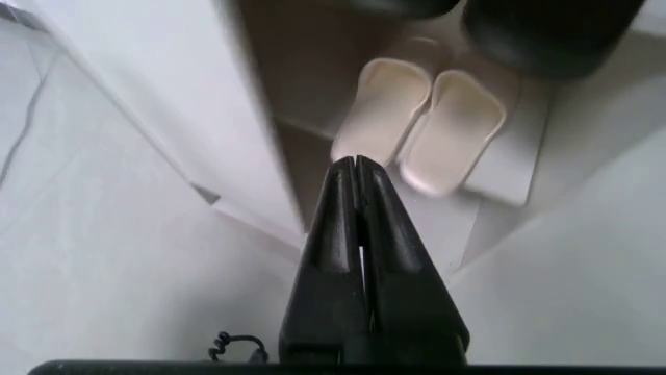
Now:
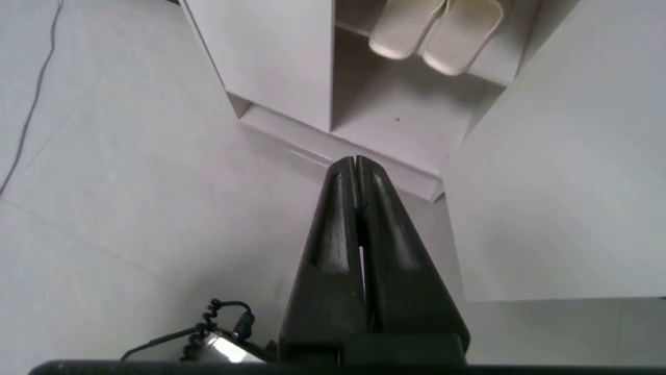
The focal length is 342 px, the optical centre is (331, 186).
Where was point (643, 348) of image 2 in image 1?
out of view
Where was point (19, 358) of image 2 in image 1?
out of view
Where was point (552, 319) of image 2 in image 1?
out of view
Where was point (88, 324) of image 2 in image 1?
out of view
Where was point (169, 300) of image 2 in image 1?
out of view
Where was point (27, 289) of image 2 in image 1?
out of view
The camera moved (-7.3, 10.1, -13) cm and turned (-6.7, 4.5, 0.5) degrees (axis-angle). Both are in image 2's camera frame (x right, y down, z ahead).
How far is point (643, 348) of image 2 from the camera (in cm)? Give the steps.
In image 1: out of view, so can't triangulate
Estimated depth ~ 71.2 cm
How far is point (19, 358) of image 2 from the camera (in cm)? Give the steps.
In image 1: out of view, so can't triangulate
Estimated depth ~ 76.7 cm
